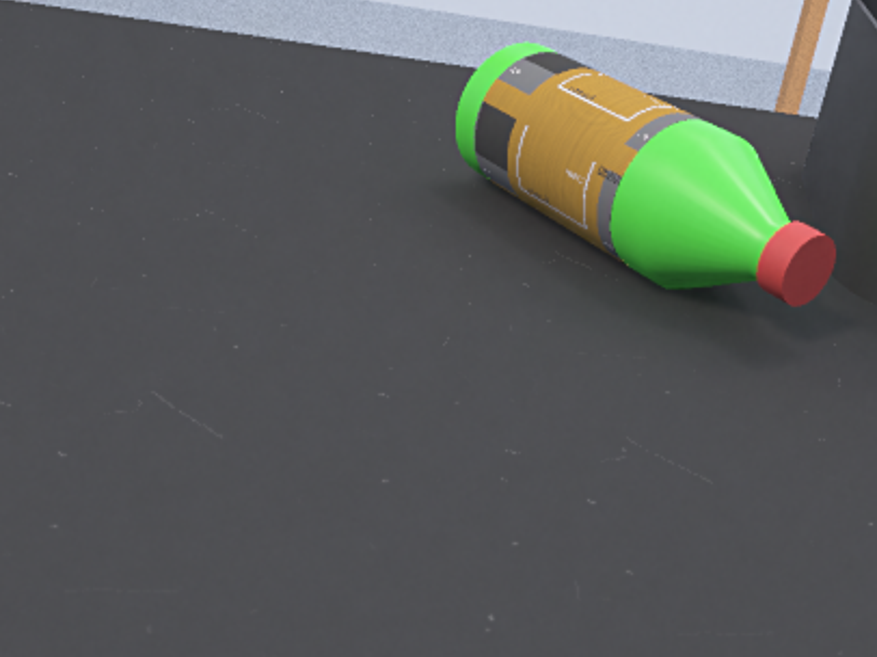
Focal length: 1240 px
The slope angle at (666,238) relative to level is 82 degrees.
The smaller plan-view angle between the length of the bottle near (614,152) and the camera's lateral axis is 55 degrees.
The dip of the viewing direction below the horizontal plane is 26 degrees.
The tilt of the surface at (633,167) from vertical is 29 degrees.
